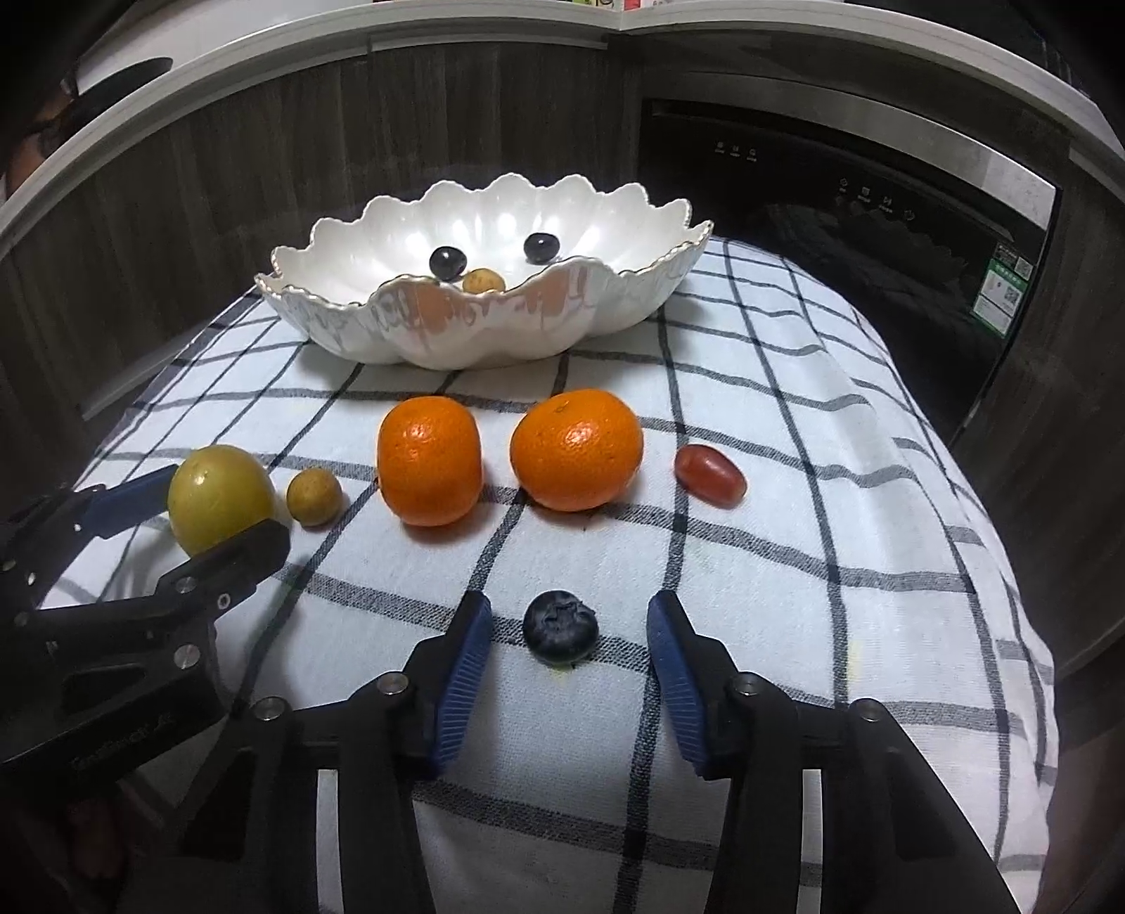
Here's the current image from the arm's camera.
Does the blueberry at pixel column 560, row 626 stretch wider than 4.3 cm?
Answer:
No.
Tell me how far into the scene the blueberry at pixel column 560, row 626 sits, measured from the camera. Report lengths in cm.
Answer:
Approximately 11.4 cm.
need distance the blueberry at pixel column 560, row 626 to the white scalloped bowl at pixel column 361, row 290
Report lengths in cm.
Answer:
Approximately 28.9 cm.
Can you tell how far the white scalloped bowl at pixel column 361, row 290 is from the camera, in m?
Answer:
Approximately 0.275 m.
